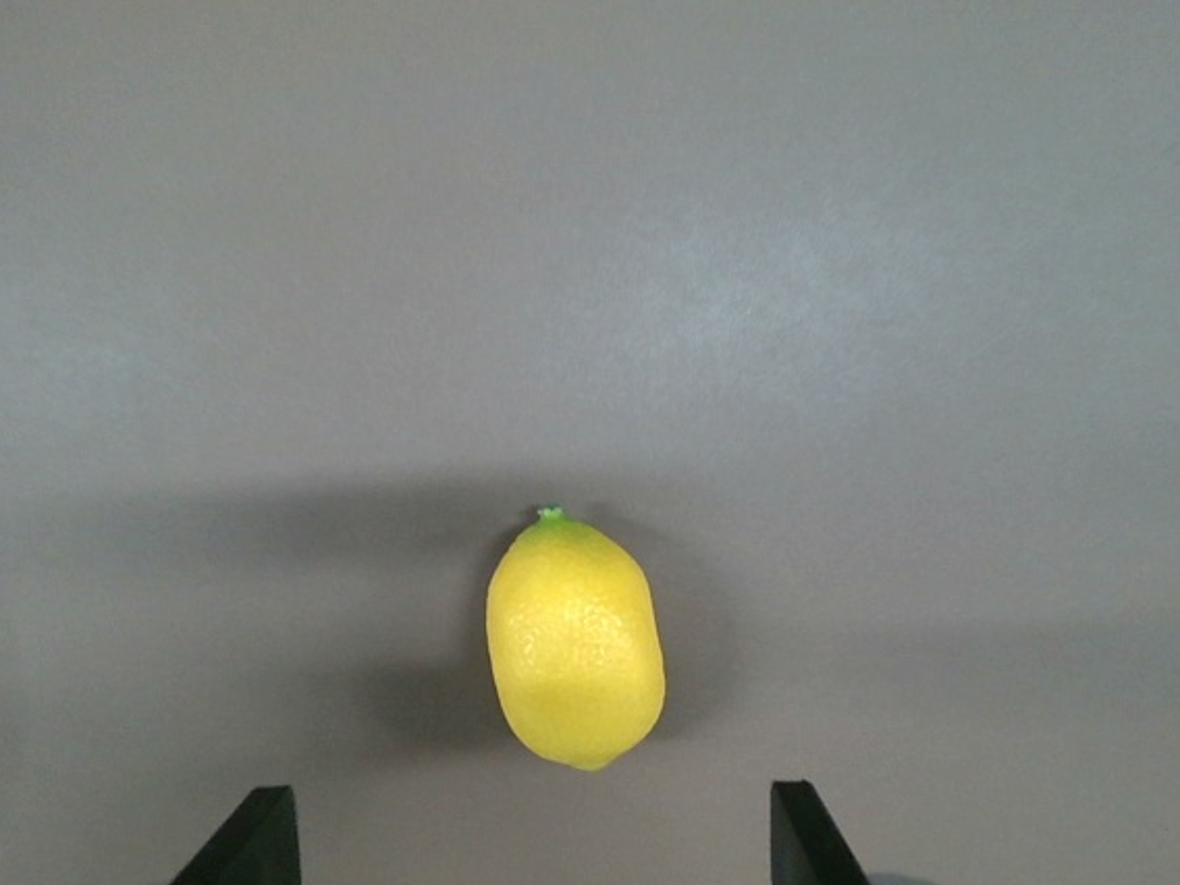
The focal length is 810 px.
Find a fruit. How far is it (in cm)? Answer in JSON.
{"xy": [578, 642], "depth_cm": 25.3}
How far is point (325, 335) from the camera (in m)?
0.301
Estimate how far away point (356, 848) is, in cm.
32.7
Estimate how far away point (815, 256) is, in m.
0.289
